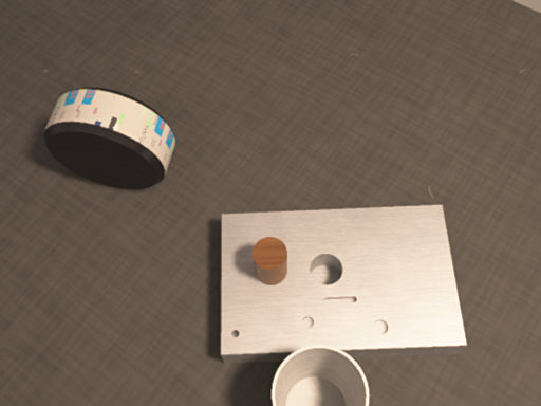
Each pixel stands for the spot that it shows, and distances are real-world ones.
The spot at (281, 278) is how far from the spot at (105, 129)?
146 millimetres
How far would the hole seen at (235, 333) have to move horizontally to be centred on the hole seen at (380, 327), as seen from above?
91 millimetres
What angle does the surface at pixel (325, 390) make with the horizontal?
0°
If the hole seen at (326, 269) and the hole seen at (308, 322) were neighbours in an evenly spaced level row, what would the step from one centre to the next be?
37 millimetres
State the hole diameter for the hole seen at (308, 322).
7 millimetres
